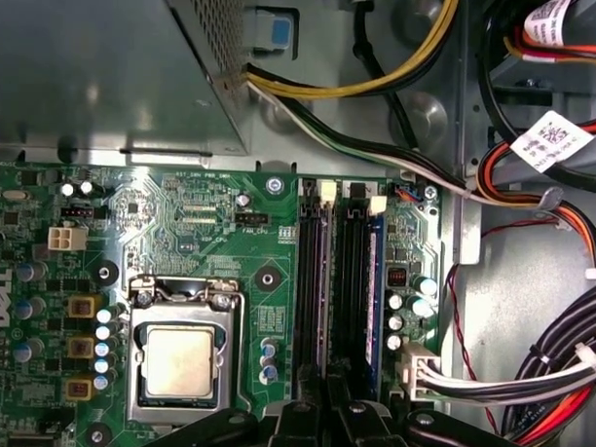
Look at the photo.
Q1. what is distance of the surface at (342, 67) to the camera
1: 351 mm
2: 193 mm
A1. 2

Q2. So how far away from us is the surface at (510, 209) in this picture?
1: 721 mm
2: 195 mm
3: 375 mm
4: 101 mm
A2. 2

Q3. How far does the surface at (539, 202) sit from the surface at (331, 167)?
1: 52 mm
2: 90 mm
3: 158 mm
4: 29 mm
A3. 2

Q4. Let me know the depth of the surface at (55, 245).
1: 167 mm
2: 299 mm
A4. 1

